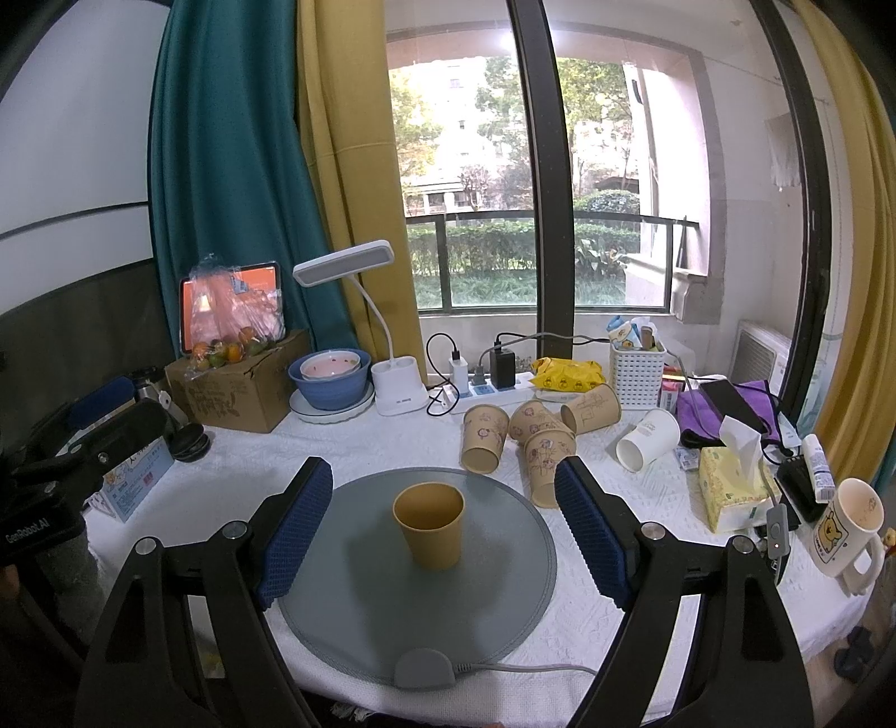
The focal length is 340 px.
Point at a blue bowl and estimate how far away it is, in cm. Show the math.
Position in the image: (331, 387)
Edges: (295, 383), (367, 378)
Span in pixels = sqrt((367 - 295)**2 + (383 - 378)**2) = 72 px
True span ~ 13.4 cm
Depth = focal length * true span / span in pixels = 340 * 13.4 / 72 = 63.3 cm
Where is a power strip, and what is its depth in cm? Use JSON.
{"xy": [493, 390], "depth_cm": 62.8}
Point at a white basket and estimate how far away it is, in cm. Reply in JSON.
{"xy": [639, 373], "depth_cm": 51.8}
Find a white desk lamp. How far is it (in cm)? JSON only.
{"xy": [401, 391], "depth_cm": 62.7}
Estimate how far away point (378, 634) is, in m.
0.230
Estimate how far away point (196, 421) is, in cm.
57.1
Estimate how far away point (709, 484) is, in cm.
30.6
